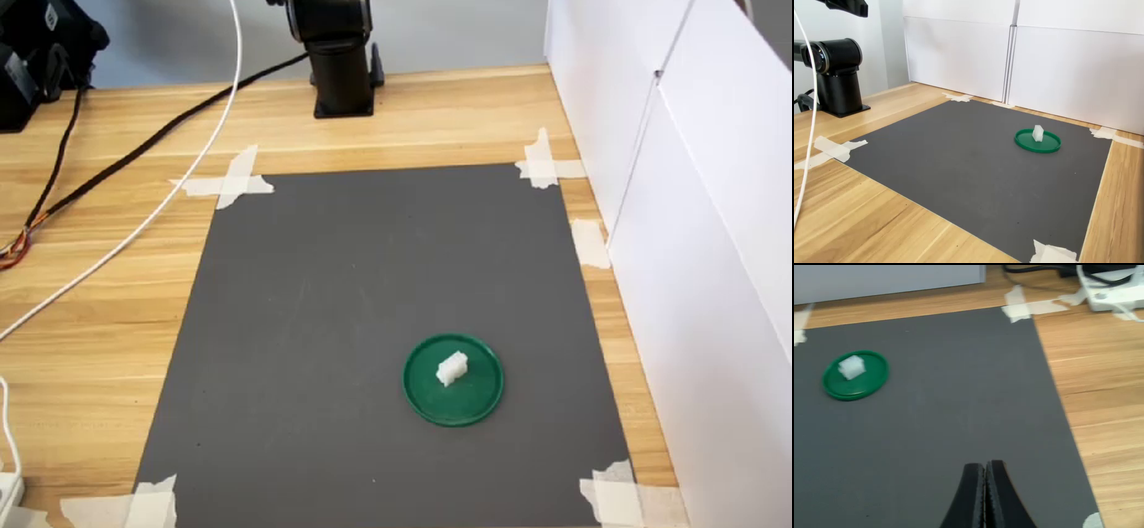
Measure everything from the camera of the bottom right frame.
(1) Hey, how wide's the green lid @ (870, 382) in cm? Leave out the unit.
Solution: 8.9
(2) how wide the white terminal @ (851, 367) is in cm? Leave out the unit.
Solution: 3.5
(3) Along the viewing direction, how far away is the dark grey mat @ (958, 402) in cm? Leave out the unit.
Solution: 42.1
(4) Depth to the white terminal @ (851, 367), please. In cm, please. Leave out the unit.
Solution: 44.5
